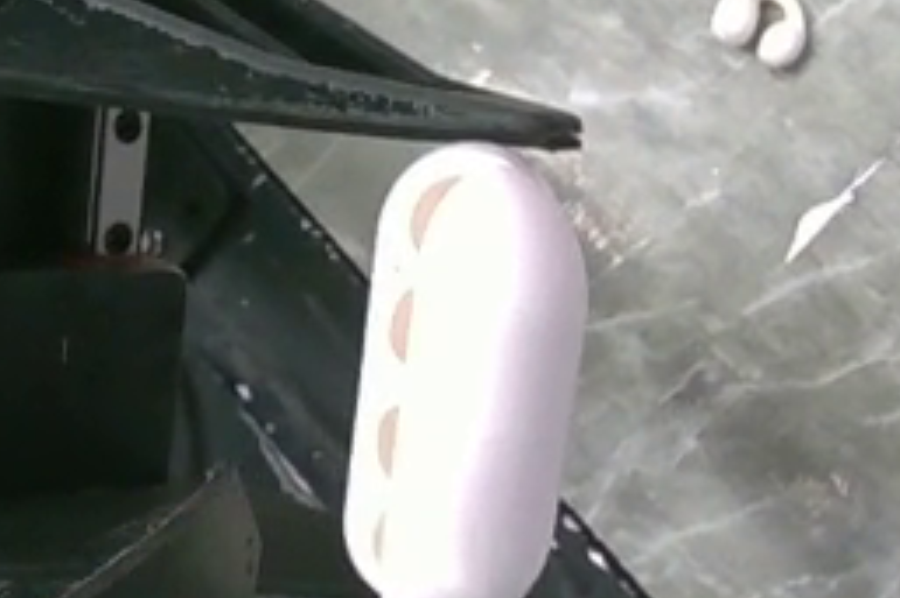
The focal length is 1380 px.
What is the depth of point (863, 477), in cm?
39.3
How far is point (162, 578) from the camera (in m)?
0.124
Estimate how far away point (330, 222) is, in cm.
46.2
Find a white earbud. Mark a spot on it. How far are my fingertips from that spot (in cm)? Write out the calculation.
Where the fingertips would meet: pixel (592, 520), depth ≈ 14.9 cm
White earbud: pixel (761, 15), depth ≈ 40.5 cm
Forward = object depth - fingertip depth = 40.5 - 14.9 = 25.6 cm
Right of the fingertips ≈ 4.1 cm
Down from the fingertips ≈ -11.7 cm
Straight-line distance = √(forward² + right² + down²) = √(25.6² + 4.1² + (-11.7)²) = 28.4 cm
